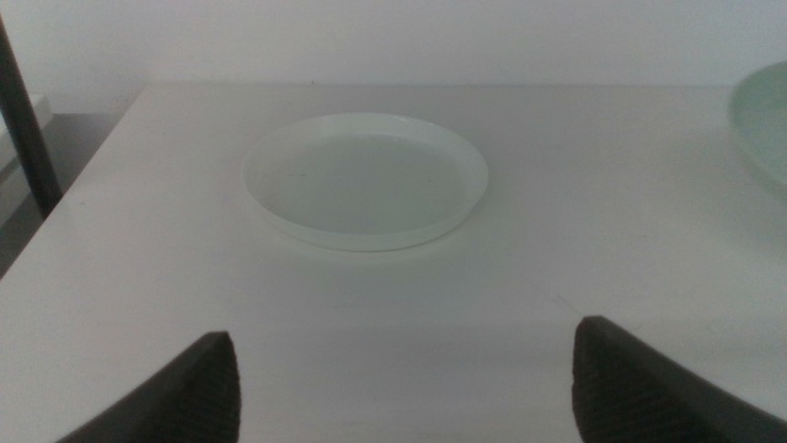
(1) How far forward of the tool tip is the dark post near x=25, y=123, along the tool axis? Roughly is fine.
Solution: about 27 cm
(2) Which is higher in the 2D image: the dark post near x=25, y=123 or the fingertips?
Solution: the dark post near x=25, y=123
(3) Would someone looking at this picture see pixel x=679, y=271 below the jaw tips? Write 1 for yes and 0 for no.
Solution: 0
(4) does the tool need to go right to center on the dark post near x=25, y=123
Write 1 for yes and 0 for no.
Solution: 0
